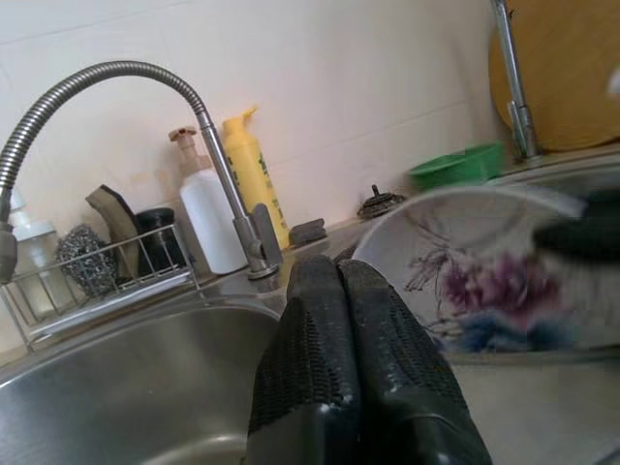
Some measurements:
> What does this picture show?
A black gripper reaches over a kitchen sink area with a flexible-necked faucet, soap and pump bottles, a wire rack of scrubbers, and a white dish with a floral pattern.
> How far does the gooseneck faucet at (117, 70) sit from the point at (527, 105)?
53.6 centimeters
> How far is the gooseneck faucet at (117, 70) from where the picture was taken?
35.2 centimeters
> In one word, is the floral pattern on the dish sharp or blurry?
Blurry
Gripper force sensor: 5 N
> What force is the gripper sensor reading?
The gripper force sensor reads 5 N.
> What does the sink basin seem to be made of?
The sink basin seems to be made of stainless steel.
